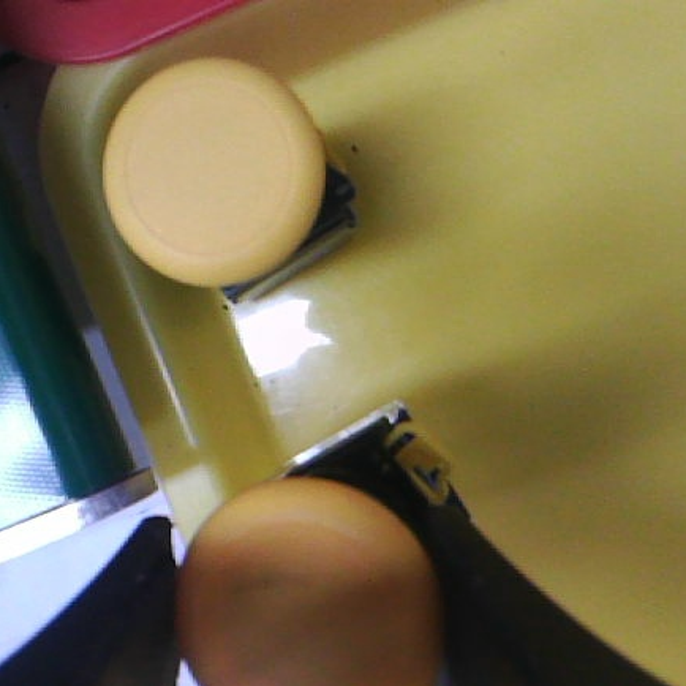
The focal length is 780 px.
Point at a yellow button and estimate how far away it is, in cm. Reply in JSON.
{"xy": [214, 154], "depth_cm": 13.5}
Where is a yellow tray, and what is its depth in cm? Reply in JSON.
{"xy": [569, 277], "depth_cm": 20.3}
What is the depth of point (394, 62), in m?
0.207
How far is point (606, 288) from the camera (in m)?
0.203
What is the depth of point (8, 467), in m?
0.149
